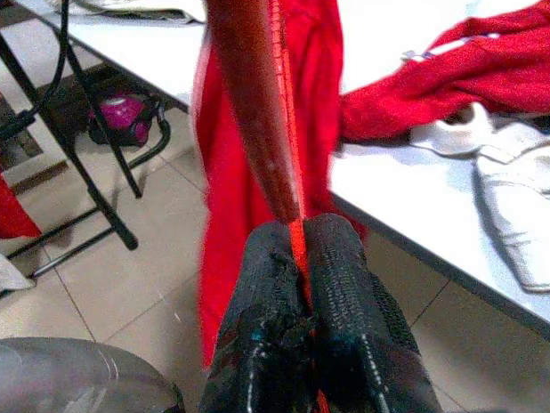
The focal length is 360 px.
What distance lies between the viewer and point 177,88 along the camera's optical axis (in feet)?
1.31

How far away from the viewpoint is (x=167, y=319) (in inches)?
36.81

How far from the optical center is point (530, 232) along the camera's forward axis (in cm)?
21.8

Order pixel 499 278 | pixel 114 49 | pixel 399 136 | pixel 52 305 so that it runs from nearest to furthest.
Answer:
pixel 499 278
pixel 399 136
pixel 114 49
pixel 52 305

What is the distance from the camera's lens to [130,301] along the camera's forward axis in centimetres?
96.9

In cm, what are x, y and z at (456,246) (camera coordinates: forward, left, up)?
(24.5, -12.4, -2.7)

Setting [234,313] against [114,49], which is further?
[114,49]

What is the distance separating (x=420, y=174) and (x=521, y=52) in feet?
0.35

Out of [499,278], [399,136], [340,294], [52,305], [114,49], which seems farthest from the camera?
[52,305]

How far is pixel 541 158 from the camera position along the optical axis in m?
0.26

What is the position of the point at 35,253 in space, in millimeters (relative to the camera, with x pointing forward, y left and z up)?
(1136, 754, -147)

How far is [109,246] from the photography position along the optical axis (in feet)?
3.56

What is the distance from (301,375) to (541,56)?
295 millimetres

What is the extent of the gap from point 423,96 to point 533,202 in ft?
0.36

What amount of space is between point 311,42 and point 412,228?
15.3cm

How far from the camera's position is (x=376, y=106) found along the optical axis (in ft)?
0.92

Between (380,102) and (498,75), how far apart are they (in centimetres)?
8.4

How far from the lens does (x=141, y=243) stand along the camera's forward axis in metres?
1.09

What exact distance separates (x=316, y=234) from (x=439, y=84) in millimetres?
244

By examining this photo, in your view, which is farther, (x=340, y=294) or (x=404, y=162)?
(x=404, y=162)

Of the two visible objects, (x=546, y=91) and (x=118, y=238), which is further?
(x=118, y=238)

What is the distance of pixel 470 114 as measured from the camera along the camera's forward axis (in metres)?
0.27

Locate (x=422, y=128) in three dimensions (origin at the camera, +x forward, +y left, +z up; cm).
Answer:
(29.1, -12.0, 6.3)
